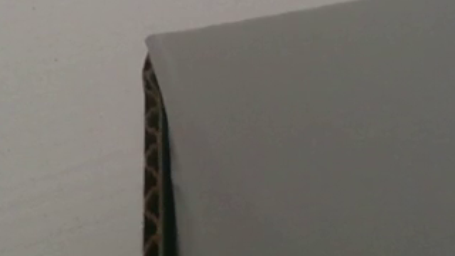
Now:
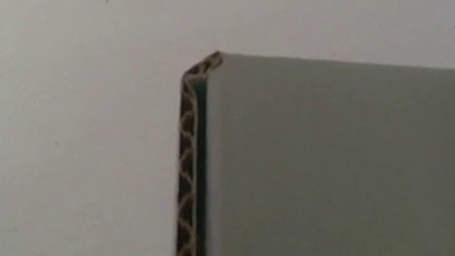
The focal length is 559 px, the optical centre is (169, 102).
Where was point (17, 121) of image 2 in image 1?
[22, 29]
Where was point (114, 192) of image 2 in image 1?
[121, 118]
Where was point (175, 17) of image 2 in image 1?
out of view
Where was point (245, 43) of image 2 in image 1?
out of view
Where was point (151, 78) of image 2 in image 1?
out of view
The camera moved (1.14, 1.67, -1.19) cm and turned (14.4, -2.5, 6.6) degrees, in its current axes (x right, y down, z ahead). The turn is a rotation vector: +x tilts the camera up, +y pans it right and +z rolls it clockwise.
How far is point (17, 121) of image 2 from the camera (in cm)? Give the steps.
In image 1: (22, 29)
Lens distortion: small
Without the rotation = (22, 29) rotated by (-14.4, 2.5, -6.6) degrees = (48, 186)
Disparity in y = 186 − 121 = 65 px
Pixels from centre = 186 − 102 = 84 px
Depth = (focal length × move down − pixels from centre × move ahead) ÷ disparity = (559 × 1.67 − 84 × (-1.19)) ÷ 65 = (933.53 − (-99.96)) ÷ 65 = 1033.49 ÷ 65 = 15.9 cm
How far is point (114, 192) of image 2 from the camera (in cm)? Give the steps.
In image 1: (121, 118)
Lens distortion: small
Without the rotation = (121, 118) rotated by (-14.4, 2.5, -6.6) degrees = (155, 266)
Disparity in y = 266 − 192 = 74 px
Pixels from centre = 266 − 102 = 164 px
Depth = (focal length × move down − pixels from centre × move ahead) ÷ disparity = (559 × 1.67 − 164 × (-1.19)) ÷ 74 = (933.53 − (-195.16)) ÷ 74 = 1128.69 ÷ 74 = 15.3 cm
